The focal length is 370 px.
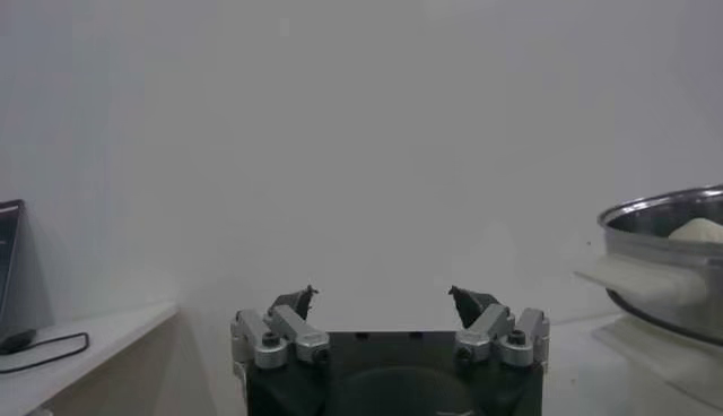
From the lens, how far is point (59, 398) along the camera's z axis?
2.249ft

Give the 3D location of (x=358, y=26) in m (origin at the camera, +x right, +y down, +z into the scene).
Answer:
(-0.007, -0.283, 0.575)

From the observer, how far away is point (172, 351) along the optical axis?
666 mm

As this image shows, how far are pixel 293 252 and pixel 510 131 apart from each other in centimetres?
41.0

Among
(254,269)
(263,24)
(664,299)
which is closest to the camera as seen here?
(664,299)

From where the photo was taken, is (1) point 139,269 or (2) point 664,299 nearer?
(2) point 664,299

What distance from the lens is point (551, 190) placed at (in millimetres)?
615

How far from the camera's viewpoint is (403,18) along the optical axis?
1.877 feet

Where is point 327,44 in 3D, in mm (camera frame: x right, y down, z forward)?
(-57, -257, 579)

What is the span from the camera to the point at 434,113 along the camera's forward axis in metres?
0.595

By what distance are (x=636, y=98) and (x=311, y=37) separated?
52.8cm

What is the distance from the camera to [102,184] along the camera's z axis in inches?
24.22

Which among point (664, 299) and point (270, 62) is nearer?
point (664, 299)

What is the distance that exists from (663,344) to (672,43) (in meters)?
0.526

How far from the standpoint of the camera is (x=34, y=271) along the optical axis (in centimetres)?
64.1

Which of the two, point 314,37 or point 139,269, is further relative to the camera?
point 139,269

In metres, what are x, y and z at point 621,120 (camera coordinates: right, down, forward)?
(0.419, -0.144, 0.596)

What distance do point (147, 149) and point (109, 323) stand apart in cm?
29.0

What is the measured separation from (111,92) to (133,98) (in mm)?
37

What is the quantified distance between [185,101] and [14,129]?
28.7 centimetres

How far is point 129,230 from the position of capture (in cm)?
62.8

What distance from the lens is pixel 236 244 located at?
63.1 centimetres

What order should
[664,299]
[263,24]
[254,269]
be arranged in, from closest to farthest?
1. [664,299]
2. [263,24]
3. [254,269]
